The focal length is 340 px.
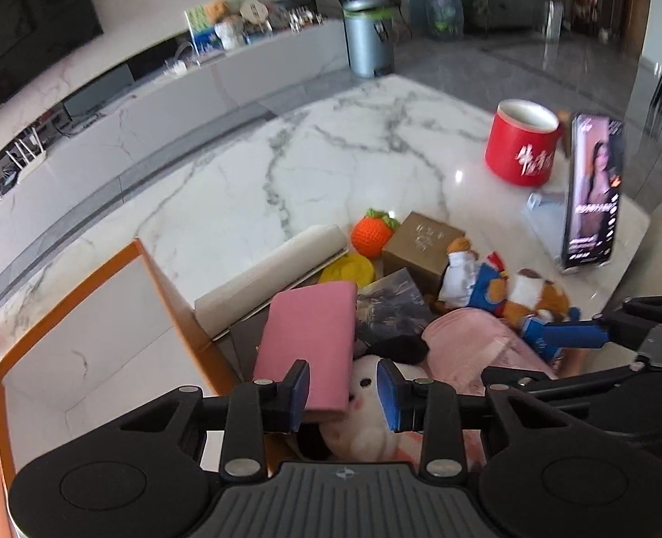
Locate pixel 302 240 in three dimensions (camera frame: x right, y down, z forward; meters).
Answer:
(-0.027, -0.027, 0.326)

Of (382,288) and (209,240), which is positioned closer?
(382,288)

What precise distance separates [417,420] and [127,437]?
8.4 centimetres

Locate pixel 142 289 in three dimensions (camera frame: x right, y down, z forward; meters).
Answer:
(-0.168, 0.016, 0.273)

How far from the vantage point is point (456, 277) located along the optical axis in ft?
0.878

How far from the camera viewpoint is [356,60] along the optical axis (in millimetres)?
1636

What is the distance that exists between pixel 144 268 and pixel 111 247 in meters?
0.251

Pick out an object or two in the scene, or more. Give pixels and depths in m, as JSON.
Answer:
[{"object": "white plush rabbit", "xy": [366, 405], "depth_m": 0.198}, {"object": "pale roll", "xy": [275, 268], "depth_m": 0.311}, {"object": "pink case", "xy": [309, 346], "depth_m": 0.227}]

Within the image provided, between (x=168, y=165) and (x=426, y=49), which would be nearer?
(x=168, y=165)

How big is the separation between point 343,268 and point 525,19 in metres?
3.334

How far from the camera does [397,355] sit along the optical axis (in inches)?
8.89

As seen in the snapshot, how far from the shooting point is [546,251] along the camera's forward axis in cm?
32.5

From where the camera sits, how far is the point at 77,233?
122.5cm

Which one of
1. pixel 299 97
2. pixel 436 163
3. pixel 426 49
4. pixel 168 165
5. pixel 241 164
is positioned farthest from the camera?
pixel 426 49

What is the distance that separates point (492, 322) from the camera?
0.758ft

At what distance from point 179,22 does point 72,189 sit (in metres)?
0.997

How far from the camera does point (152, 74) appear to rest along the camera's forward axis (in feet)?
4.763

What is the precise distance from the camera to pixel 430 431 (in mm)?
71
